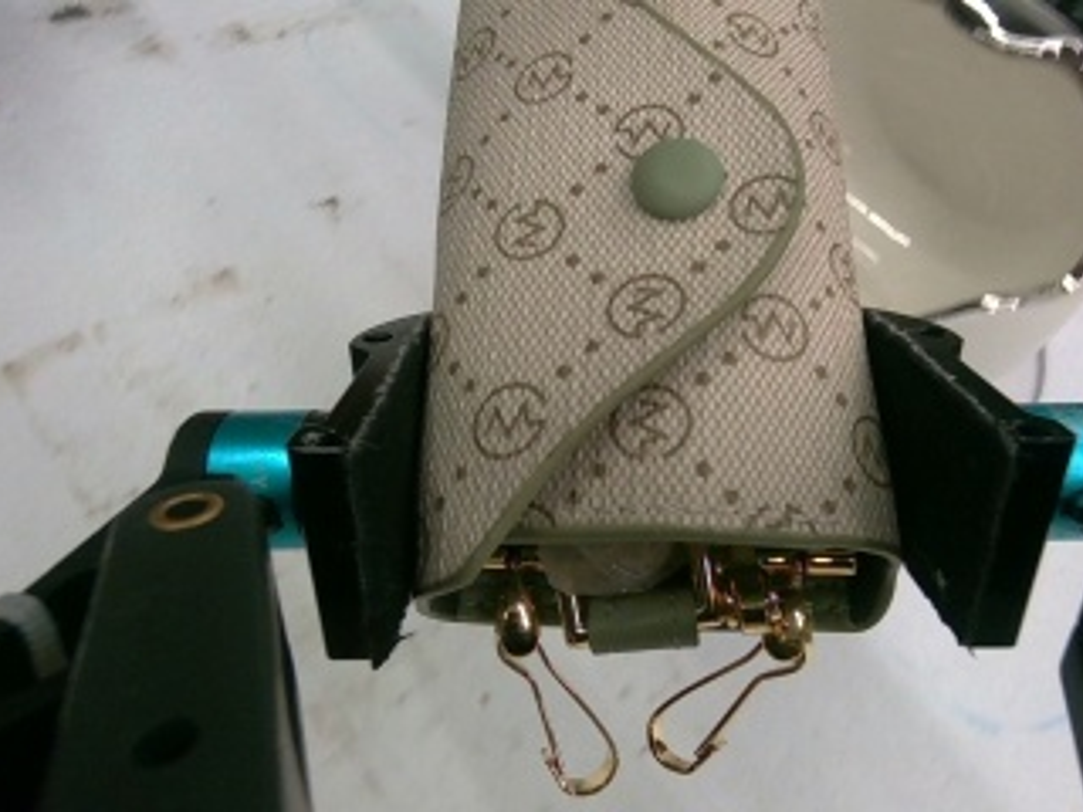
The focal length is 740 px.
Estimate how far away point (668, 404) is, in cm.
8.9
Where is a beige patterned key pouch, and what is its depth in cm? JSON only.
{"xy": [654, 482], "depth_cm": 8.7}
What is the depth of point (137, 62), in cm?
31.4
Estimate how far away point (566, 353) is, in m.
0.091
